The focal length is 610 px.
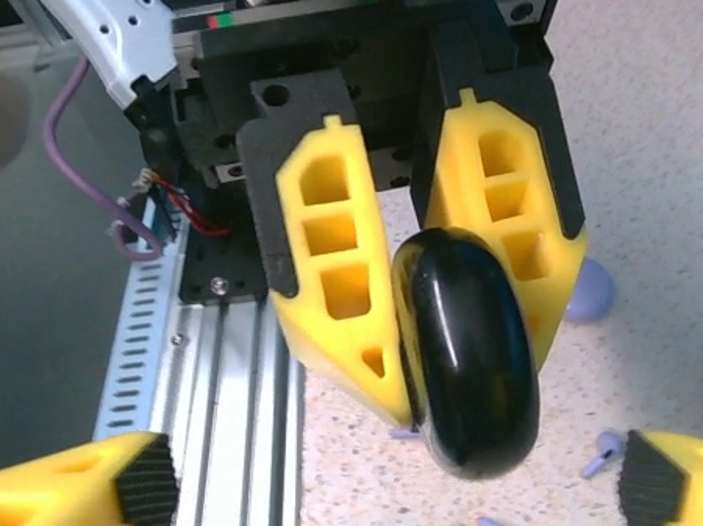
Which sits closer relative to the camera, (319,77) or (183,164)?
(319,77)

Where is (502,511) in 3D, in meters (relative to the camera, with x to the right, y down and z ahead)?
(0.090, 0.147, 0.364)

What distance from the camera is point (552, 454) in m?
0.375

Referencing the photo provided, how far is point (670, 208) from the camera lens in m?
0.456

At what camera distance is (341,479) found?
15.42 inches

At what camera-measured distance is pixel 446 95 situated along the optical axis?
132 mm

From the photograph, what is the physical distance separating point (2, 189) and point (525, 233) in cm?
61.1

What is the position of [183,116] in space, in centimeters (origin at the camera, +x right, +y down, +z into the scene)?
(-4.2, -3.7, 15.5)

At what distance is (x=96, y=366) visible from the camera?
0.476 m

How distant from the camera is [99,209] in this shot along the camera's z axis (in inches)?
22.44

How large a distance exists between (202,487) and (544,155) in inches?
13.81

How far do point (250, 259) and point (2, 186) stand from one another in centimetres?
29.8

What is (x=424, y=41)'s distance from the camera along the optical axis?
0.140 metres

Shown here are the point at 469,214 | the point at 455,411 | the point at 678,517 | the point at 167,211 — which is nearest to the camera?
the point at 678,517

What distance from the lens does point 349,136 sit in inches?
5.00

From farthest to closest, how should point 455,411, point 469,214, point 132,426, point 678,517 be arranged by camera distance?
point 132,426 > point 469,214 > point 455,411 > point 678,517

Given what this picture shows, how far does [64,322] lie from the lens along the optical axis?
504 millimetres

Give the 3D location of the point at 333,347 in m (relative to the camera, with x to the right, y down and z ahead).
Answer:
(-0.003, 0.017, 0.123)

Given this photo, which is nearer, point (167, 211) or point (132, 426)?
point (132, 426)

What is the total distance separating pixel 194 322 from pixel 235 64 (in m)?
0.362

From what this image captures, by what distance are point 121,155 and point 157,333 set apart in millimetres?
223

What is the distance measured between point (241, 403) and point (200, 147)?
0.987ft
